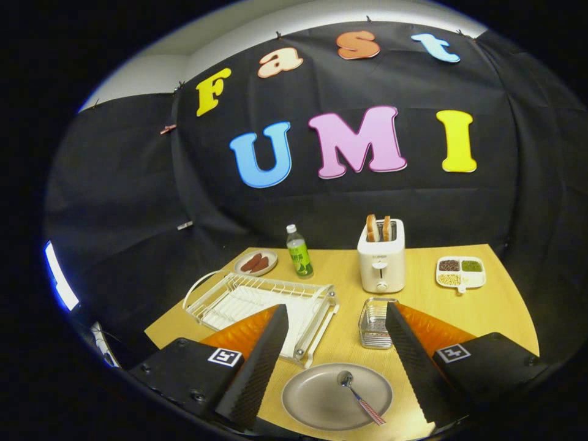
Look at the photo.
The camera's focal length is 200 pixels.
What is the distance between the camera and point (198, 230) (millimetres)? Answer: Around 1083 millimetres.
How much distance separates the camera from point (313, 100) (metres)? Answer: Around 0.66 metres.
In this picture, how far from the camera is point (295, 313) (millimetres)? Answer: Around 478 millimetres.
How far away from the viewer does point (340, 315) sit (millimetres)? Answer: Around 445 millimetres.
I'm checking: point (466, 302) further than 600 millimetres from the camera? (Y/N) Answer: N.
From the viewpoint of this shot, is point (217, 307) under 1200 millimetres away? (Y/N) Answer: Y.
